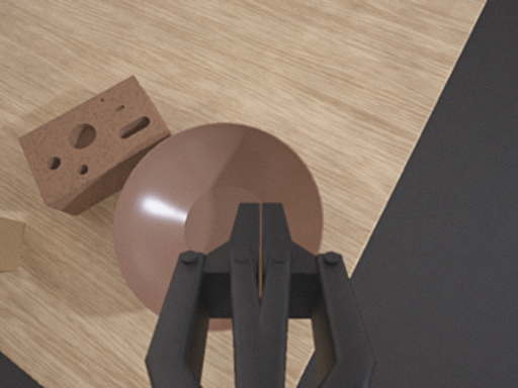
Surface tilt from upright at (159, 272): 43°
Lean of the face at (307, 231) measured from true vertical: 39°
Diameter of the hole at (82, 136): 3.0 centimeters
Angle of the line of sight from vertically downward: 17°
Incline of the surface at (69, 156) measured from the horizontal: 0°
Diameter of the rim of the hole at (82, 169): 1.1 centimeters
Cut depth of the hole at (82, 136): 1.3 centimeters
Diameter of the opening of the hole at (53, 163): 1.5 centimeters
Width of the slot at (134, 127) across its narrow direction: 1.4 centimeters
